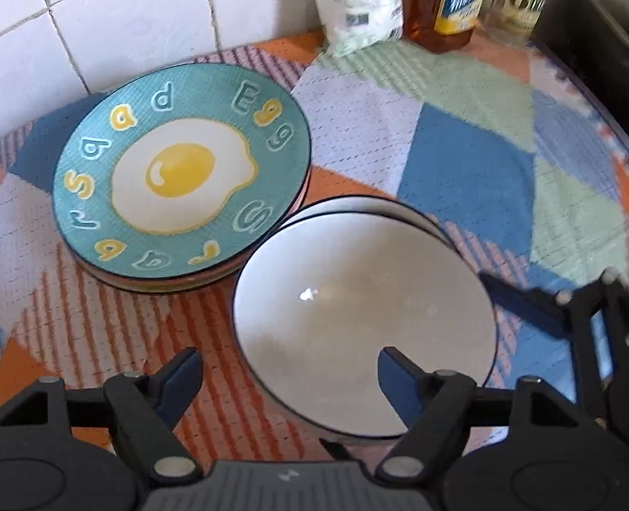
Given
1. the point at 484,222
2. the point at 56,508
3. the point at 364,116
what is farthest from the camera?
the point at 364,116

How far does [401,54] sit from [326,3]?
0.344 ft

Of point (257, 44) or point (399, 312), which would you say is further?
point (257, 44)

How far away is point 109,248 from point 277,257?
138 millimetres

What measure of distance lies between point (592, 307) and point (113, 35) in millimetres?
430

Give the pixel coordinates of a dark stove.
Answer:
[626,67]

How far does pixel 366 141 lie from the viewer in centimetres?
33.1

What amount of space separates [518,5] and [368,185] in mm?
334

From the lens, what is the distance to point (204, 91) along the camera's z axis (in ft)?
1.002

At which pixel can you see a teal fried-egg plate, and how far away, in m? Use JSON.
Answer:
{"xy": [183, 171], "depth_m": 0.280}

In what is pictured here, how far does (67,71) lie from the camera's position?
30.9cm

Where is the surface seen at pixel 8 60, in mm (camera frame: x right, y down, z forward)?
(-293, -195, 256)

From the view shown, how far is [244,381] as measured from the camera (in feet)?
0.796

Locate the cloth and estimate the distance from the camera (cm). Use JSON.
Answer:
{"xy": [464, 171], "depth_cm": 32.3}

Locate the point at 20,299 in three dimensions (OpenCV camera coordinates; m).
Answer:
(-0.242, 0.035, 0.255)

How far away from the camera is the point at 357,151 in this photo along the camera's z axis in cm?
32.4

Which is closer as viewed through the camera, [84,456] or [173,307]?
[84,456]

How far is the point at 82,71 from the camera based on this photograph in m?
0.319

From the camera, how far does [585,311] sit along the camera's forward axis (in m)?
0.141

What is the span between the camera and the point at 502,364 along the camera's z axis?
0.833 ft
